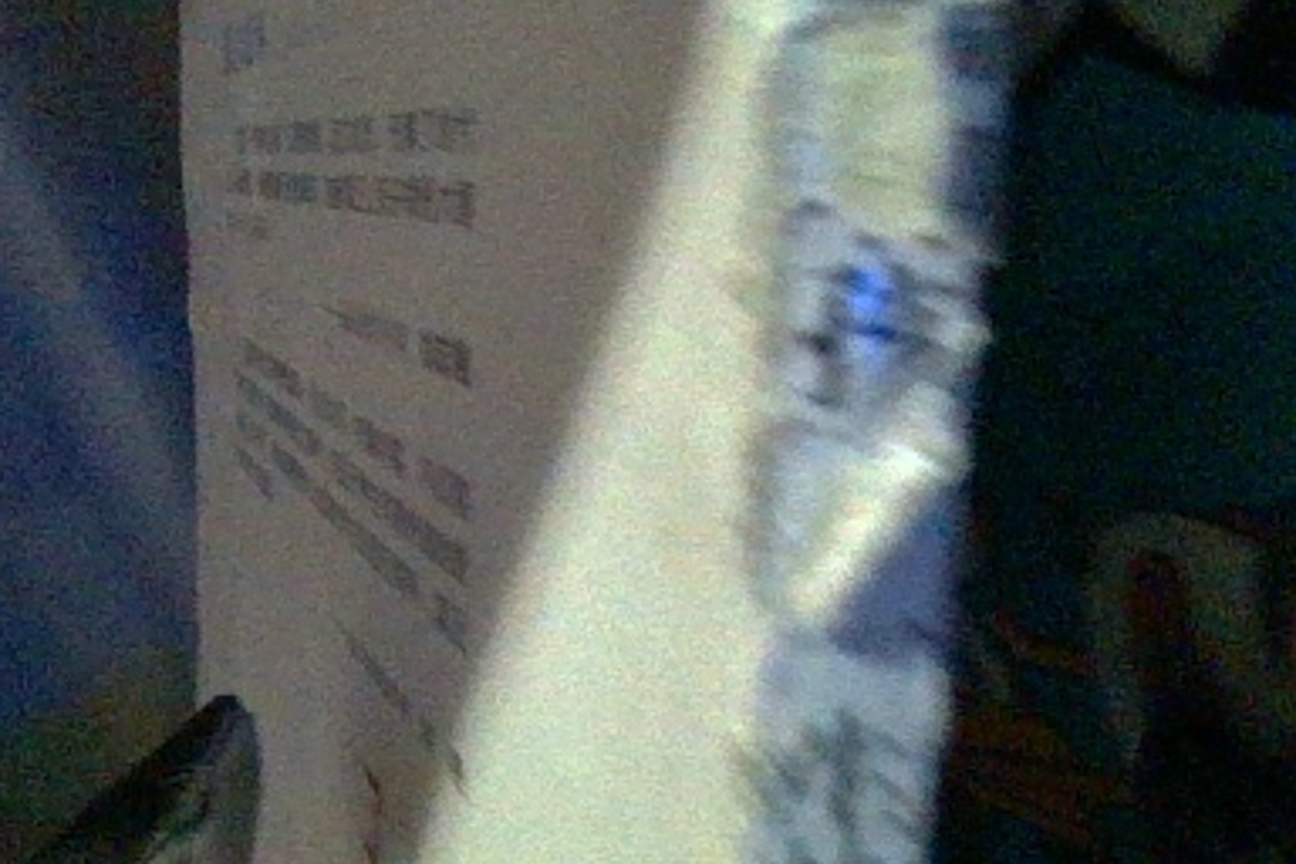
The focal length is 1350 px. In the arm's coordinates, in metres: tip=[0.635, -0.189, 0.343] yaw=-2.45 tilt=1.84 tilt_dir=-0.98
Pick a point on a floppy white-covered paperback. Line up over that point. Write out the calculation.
Floppy white-covered paperback: at (507, 318)
Going straight down, the gripper lands at: (686, 754)
Gap right in the image ~ 0.000 m
Gap up in the image ~ -0.019 m (measured parallel to the ground, though from here the point appears above the landing spot)
Image right, in the arm's axes = (cos(yaw), sin(yaw)) = (cos(-2.45), sin(-2.45)) = (-0.770, -0.638)
Image up, in the arm's axes = (-sin(yaw), cos(yaw)) = (0.638, -0.770)
Move = gap right * image right + gap up * image up = 0.000 * (-0.770, -0.638) + (-0.019) * (0.638, -0.770) = (-0.012, 0.015) m
Goal = tip + move = (0.635, -0.189) + (-0.012, 0.015) = (0.623, -0.174) m
Distance to move = sqrt((-0.012)**2 + 0.015**2) = 0.019 m
Lined up already (within 0.02 m)? 0.019 < 0.02, so yes
